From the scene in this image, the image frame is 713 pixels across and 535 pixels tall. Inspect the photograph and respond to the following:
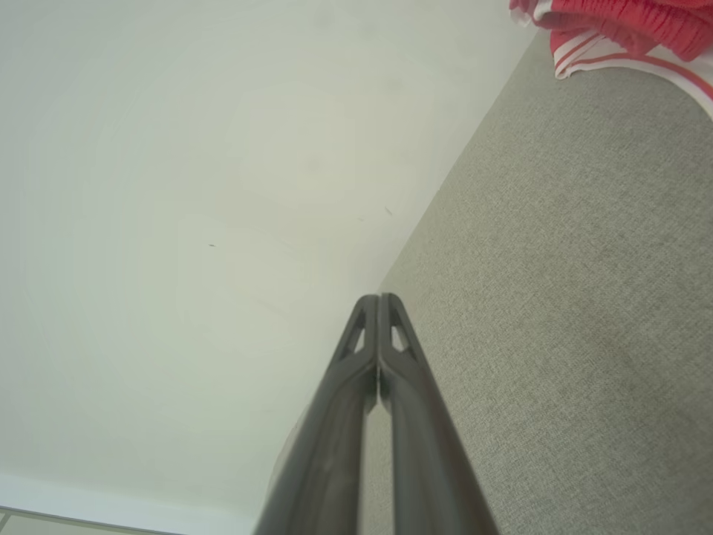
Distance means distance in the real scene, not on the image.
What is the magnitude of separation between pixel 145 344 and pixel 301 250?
37.7cm

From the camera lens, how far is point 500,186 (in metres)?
0.31

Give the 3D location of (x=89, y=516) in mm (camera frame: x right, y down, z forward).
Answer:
(-754, 701, 1014)

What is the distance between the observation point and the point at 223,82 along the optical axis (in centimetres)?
52.4

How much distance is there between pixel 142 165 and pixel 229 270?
0.20 metres

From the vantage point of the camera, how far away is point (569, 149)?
0.793ft

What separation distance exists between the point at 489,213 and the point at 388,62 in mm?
307

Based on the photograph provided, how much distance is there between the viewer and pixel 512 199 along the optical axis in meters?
0.28

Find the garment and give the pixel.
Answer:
(688,44)

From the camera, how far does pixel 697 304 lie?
5.20 inches

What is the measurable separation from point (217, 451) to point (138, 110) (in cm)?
74.9

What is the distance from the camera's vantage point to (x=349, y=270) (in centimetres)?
65.4

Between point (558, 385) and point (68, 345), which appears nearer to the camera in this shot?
point (558, 385)

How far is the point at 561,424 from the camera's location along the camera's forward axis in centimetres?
16.7

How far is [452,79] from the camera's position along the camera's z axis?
0.51 meters

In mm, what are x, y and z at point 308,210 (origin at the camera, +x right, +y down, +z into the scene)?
(-76, -91, 605)

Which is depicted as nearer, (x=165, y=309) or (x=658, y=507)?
(x=658, y=507)

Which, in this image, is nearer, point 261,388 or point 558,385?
point 558,385
